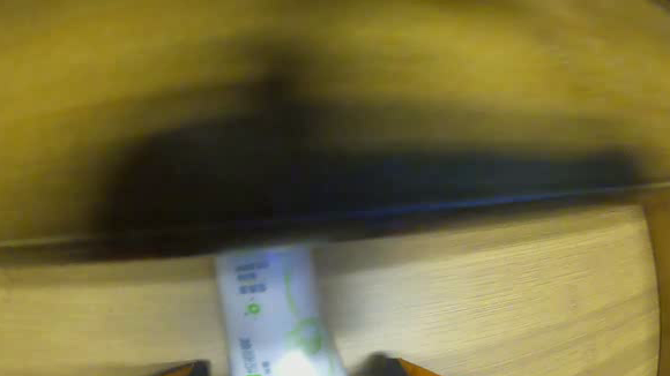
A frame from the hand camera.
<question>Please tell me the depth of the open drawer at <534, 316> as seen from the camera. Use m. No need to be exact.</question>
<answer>0.17 m</answer>
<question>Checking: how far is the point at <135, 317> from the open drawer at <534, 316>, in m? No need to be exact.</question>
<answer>0.20 m</answer>
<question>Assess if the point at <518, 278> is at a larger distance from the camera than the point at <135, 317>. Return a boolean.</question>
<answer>True</answer>
